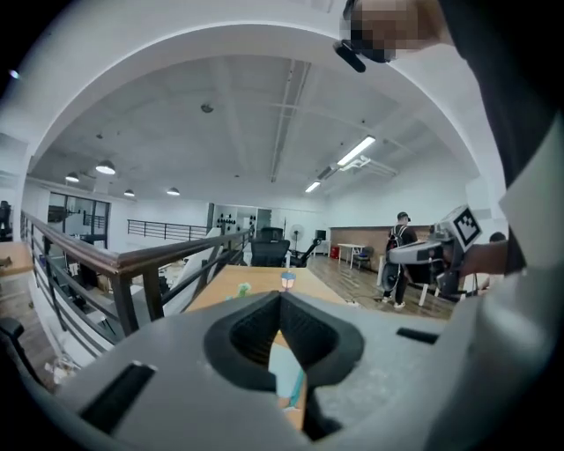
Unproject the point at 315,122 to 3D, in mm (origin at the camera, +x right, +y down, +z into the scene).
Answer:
(776, -2269, 2429)

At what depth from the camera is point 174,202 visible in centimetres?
480.3

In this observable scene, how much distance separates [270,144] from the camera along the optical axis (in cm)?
334.7

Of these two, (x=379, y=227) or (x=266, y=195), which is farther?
(x=266, y=195)

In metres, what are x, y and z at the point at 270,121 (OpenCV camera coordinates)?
(-0.232, -2.352, 2.508)

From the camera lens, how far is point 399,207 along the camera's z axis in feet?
8.953

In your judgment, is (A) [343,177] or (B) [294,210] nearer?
(A) [343,177]

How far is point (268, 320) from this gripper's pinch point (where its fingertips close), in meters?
0.034

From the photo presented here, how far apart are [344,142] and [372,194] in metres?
1.929

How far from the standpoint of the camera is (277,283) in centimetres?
89.9

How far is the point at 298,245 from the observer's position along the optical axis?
19.212 ft

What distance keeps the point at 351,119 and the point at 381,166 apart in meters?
1.425

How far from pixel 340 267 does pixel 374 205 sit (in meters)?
2.294

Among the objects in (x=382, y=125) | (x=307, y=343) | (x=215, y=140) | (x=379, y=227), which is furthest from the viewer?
(x=379, y=227)

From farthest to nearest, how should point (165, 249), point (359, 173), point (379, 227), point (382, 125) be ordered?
point (359, 173)
point (379, 227)
point (382, 125)
point (165, 249)

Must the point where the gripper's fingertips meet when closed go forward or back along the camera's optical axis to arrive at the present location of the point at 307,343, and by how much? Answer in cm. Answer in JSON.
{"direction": "back", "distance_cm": 4.1}

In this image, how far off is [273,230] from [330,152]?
326.9cm

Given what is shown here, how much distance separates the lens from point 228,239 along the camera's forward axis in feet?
5.309

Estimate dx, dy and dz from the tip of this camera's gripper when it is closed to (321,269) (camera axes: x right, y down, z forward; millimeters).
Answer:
(1263, 1296, 3832)

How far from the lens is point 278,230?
1.574 metres

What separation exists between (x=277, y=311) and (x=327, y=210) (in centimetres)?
644.8

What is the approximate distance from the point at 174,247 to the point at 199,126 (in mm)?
3448

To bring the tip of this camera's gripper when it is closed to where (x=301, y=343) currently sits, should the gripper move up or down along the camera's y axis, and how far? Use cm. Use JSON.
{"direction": "down", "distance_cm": 2.8}

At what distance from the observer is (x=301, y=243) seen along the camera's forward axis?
5.879 m

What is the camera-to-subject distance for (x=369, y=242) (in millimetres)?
3793

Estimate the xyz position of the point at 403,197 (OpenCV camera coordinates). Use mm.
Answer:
(3116, -722, 2628)

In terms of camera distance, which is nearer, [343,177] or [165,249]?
[165,249]
